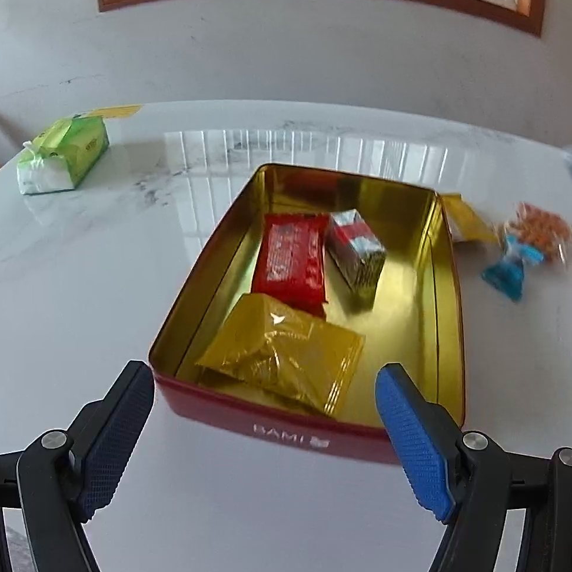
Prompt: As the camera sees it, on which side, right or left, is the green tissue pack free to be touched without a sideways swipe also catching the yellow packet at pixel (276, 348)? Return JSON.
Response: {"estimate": "left"}

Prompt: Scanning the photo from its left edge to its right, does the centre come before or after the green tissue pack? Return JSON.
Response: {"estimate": "after"}

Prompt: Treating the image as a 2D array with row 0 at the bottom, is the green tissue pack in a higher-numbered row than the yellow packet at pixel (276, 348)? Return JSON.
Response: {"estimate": "yes"}

